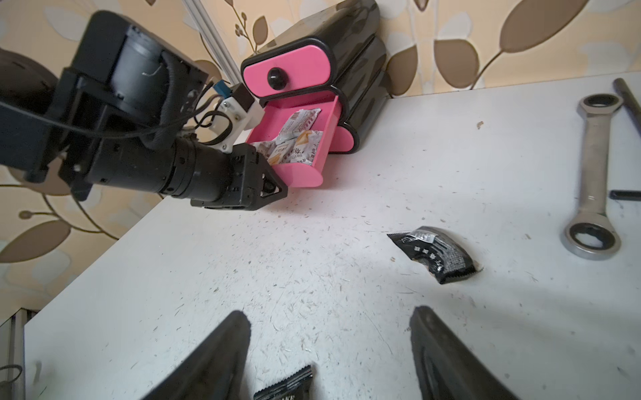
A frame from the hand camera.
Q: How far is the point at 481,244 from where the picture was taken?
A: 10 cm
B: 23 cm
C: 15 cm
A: B
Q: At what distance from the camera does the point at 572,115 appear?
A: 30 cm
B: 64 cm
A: A
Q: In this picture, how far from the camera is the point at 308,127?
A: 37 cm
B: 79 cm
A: A
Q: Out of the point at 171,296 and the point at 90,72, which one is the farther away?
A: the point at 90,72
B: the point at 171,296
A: B
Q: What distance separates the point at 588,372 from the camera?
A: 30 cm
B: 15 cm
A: B
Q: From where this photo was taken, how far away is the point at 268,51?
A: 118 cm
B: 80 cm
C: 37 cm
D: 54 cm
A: C
